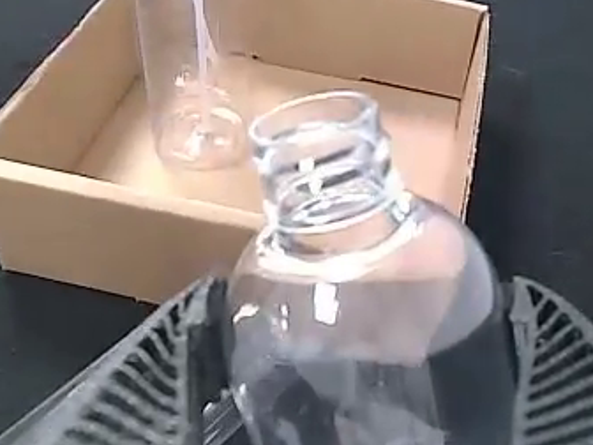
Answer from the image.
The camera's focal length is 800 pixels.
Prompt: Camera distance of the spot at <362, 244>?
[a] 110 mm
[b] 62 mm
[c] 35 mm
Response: [a] 110 mm

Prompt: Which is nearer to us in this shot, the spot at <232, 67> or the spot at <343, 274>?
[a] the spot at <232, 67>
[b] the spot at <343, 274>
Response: [b] the spot at <343, 274>

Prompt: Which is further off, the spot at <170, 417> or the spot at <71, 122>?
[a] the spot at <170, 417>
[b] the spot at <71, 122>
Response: [b] the spot at <71, 122>

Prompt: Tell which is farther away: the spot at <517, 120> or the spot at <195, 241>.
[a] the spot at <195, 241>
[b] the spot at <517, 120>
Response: [b] the spot at <517, 120>

